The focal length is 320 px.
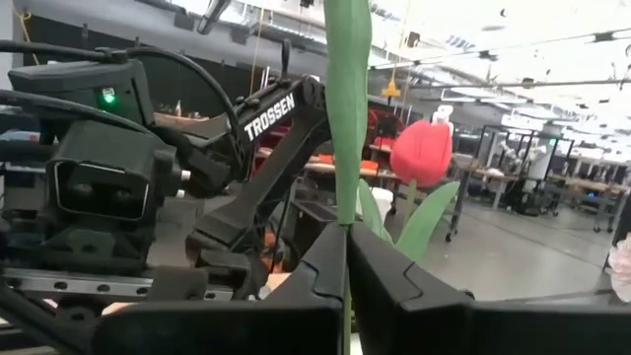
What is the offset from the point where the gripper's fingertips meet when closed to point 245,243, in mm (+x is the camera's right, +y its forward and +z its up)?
(-92, 250, -54)

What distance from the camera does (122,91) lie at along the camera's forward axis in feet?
0.728

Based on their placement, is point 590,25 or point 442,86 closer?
point 590,25

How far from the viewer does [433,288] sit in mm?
63

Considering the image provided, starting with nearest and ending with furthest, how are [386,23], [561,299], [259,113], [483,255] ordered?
[259,113] < [561,299] < [483,255] < [386,23]

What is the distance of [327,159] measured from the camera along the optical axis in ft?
10.674

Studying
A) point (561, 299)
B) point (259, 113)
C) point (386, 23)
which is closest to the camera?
point (259, 113)

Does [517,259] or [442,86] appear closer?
[517,259]

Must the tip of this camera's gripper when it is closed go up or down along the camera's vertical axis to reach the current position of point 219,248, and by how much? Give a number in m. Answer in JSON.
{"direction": "down", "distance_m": 0.055}

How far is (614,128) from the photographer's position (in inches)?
194.80

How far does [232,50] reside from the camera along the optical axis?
179.32 inches

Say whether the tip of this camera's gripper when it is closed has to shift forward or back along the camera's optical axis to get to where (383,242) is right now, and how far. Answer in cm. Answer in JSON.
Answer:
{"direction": "back", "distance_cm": 2.1}

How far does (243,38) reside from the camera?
4.610 meters

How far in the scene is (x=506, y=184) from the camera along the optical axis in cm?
544.6

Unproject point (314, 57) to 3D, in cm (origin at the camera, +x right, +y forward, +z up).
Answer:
(-4.6, 488.8, 186.6)

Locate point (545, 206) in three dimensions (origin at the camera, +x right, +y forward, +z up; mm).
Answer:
(3870, 5340, -465)

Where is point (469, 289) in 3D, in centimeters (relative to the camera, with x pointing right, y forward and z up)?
(128.9, 267.1, -93.1)

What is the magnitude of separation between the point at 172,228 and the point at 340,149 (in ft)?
9.542

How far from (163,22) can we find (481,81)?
4816 millimetres

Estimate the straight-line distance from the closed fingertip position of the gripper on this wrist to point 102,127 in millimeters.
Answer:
160

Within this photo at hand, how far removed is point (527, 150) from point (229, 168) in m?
6.141

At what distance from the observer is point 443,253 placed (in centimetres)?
333.7

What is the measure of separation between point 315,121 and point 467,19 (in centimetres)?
472.5

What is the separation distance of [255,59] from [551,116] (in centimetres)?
477.3

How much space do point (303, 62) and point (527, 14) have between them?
3014mm

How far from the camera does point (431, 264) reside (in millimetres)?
3040

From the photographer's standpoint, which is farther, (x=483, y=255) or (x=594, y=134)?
(x=594, y=134)
